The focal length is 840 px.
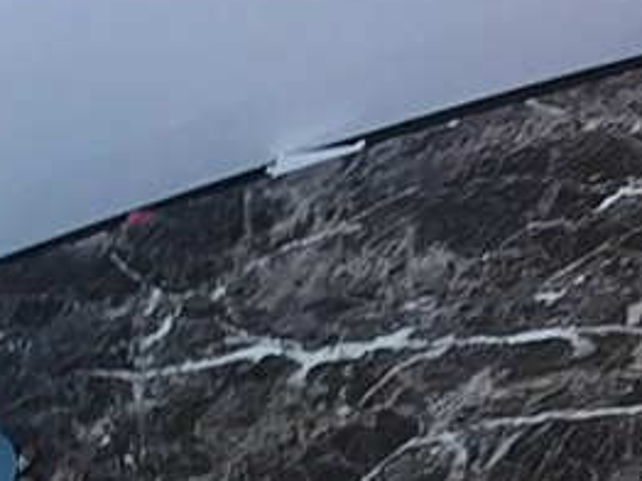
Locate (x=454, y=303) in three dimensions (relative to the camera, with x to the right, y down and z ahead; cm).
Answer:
(6.3, 2.9, 39.3)

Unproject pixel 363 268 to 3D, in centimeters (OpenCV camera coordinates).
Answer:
(2.2, 1.4, 42.9)

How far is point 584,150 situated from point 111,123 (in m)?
0.29

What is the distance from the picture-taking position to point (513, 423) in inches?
13.33

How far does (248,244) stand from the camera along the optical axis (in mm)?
476

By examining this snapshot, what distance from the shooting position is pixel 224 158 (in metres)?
0.54

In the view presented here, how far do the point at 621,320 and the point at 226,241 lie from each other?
230 mm

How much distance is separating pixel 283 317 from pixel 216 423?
2.56 inches

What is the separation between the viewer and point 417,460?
1.126 ft

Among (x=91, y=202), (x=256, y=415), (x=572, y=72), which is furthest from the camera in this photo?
(x=91, y=202)

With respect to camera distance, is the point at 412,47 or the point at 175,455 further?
the point at 412,47

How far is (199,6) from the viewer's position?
0.46 m

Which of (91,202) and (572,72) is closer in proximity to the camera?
(572,72)

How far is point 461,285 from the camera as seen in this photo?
1.304 feet

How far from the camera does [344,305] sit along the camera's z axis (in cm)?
41.8

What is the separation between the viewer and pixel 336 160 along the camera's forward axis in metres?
0.50

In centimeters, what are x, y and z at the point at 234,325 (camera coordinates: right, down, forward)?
(-4.6, 4.4, 43.6)

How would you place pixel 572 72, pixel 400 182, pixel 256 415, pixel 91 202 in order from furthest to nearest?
pixel 91 202
pixel 572 72
pixel 400 182
pixel 256 415

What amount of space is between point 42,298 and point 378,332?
237 mm

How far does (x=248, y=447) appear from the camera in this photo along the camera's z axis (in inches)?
14.94

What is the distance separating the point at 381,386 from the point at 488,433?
58mm

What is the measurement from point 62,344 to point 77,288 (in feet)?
0.14

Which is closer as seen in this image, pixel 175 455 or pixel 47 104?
pixel 175 455
